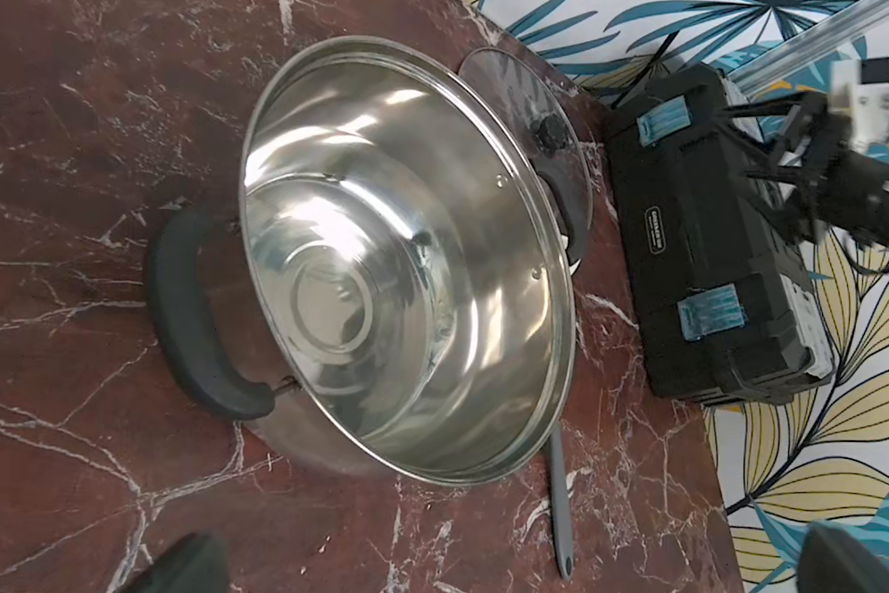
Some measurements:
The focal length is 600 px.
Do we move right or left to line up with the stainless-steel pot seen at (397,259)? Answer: From the hand's current position, the stainless-steel pot seen at (397,259) is to the left.
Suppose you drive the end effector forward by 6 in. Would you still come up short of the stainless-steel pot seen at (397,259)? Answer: Yes.
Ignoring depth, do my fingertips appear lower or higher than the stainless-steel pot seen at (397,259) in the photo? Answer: In the photo, the fingertips appear lower than the stainless-steel pot seen at (397,259).
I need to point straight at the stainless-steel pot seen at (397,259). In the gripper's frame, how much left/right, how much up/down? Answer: Aligning the claw with the stainless-steel pot seen at (397,259) in the gripper's own frame takes 3.6 in to the left and 6.4 in down.
